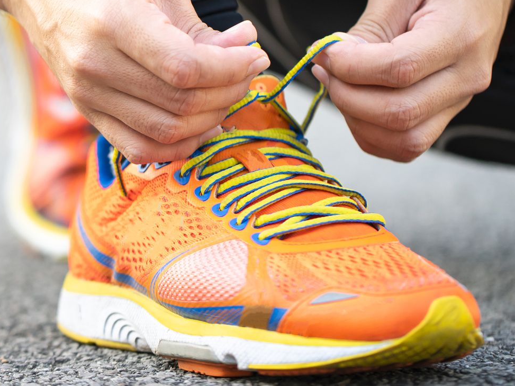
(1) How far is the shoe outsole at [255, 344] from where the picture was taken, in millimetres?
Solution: The camera is 673 mm from the shoe outsole at [255, 344].
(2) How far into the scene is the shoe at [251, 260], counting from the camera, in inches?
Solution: Estimated at 27.2 in.
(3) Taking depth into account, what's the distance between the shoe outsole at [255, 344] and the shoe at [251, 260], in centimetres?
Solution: Approximately 4.4 cm.
